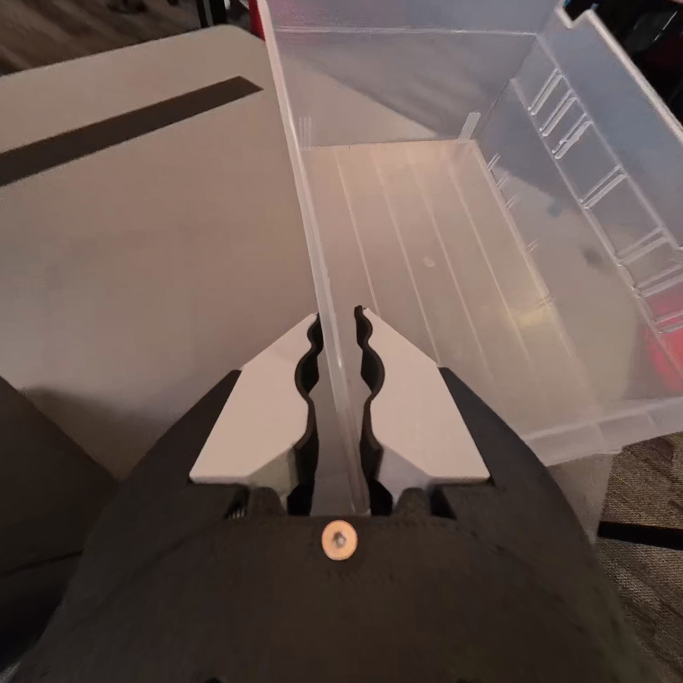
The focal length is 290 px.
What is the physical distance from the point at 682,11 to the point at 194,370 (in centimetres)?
157.7

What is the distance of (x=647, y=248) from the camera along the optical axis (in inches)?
6.50

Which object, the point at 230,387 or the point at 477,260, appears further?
the point at 477,260

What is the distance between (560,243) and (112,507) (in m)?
0.279

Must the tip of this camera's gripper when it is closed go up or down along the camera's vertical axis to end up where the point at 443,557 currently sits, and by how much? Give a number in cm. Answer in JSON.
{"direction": "down", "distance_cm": 5.1}

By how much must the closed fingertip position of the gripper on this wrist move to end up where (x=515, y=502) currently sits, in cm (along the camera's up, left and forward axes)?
(-4.8, -3.5, -9.3)

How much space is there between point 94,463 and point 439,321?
0.238 metres

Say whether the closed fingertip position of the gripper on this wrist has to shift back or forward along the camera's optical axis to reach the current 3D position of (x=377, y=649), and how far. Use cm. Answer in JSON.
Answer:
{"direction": "back", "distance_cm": 11.3}

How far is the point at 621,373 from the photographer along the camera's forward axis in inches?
7.27

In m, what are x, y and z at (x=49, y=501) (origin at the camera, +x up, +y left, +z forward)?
(-0.061, 0.111, 0.109)

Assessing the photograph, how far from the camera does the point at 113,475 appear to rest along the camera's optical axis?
0.180 metres

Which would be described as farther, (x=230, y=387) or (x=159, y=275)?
(x=159, y=275)

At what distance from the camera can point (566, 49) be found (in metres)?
0.191

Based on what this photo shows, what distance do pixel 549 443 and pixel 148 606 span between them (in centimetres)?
19.5

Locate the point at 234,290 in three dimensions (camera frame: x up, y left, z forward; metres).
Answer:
(0.046, 0.095, 0.254)

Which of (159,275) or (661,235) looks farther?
(159,275)

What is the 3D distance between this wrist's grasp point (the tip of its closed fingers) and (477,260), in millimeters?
145

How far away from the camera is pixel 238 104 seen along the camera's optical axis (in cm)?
38.8

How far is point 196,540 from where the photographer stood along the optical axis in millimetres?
49

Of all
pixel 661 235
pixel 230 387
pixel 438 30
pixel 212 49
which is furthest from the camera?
pixel 212 49

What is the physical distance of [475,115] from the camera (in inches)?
9.91

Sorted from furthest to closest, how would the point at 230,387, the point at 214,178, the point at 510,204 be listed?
the point at 214,178, the point at 510,204, the point at 230,387

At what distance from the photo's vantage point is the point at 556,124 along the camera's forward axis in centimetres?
20.3

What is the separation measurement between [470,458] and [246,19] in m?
3.220

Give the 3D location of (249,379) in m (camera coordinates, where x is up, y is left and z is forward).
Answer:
(-0.012, 0.029, 0.090)

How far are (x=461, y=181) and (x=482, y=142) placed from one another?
0.049 m

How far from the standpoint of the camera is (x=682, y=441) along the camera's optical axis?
1.018 meters
